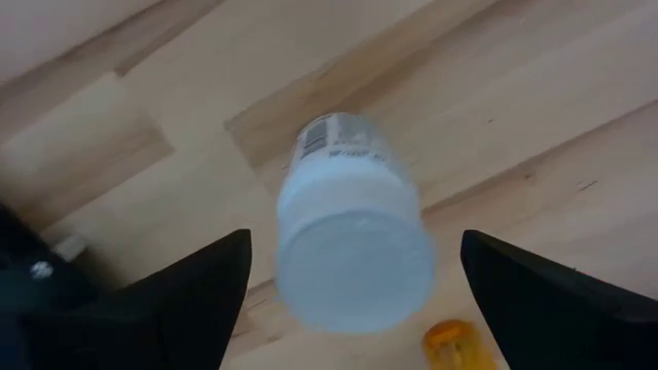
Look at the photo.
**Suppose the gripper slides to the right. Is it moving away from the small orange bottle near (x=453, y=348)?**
No

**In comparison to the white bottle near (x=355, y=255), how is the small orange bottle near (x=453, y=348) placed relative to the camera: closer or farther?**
farther

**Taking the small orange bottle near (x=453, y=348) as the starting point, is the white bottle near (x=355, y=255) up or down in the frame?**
up

